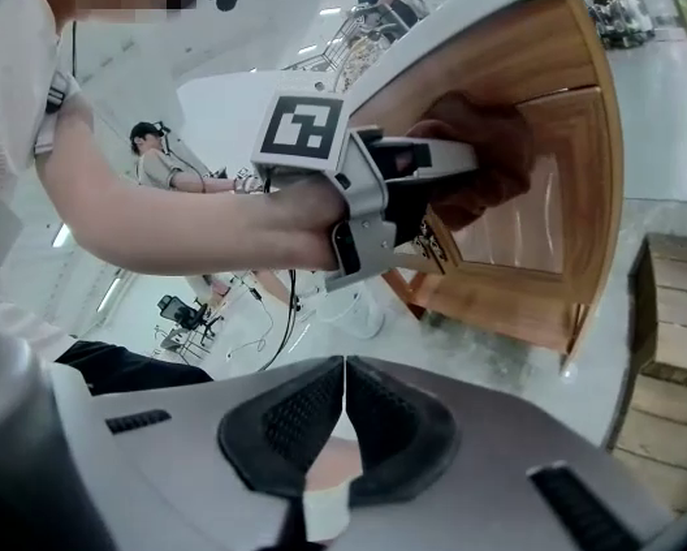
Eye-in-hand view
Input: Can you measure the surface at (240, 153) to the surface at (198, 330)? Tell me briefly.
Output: Estimated: 129.4 in.
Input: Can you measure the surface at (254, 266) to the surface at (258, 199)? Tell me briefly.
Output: Estimated: 2.1 in.
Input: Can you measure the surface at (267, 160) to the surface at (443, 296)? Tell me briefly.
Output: Estimated: 26.9 in.
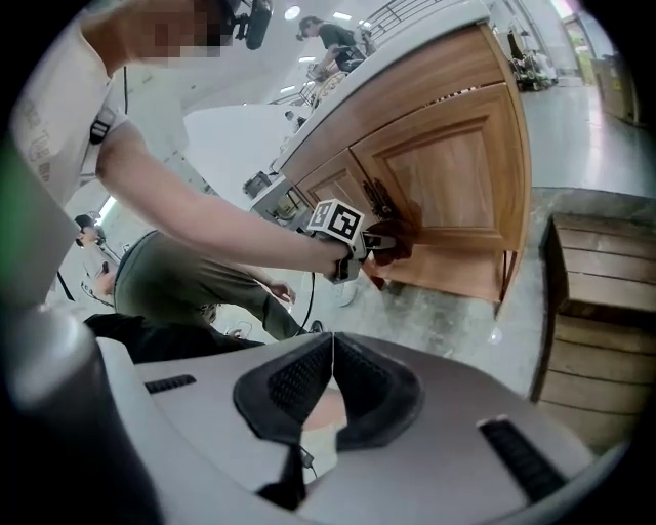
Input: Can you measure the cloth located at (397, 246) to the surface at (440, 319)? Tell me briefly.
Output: Estimated: 17.1 in.
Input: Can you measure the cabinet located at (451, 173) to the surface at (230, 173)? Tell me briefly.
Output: Estimated: 141.4 in.
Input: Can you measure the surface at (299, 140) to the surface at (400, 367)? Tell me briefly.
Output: Estimated: 17.1 in.
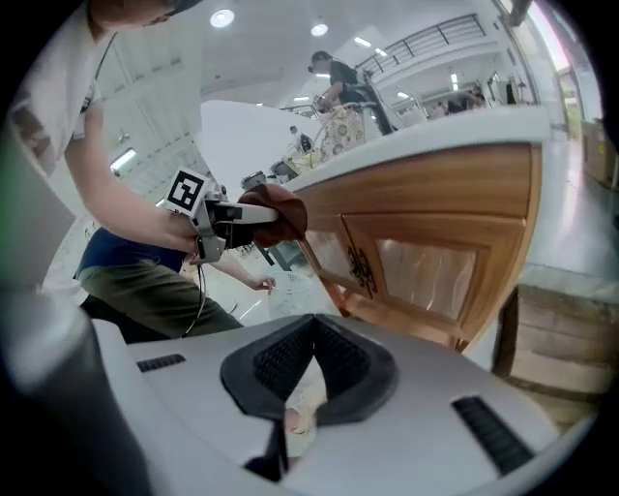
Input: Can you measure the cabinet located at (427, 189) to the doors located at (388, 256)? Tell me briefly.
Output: Estimated: 5.9 in.
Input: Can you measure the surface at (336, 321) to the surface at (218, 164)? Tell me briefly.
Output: Estimated: 139.7 in.
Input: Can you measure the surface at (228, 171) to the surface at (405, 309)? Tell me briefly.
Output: Estimated: 139.2 in.
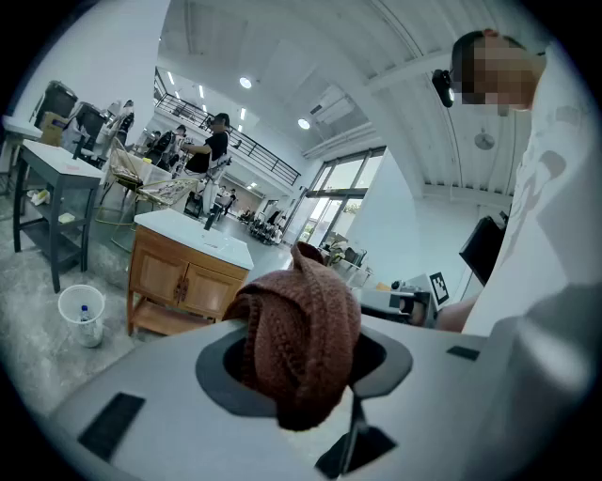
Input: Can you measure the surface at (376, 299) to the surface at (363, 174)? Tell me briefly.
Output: Estimated: 175.3 in.
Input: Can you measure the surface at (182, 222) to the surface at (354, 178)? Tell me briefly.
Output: Estimated: 169.4 in.
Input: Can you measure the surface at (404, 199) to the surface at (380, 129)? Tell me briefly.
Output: Estimated: 56.1 in.
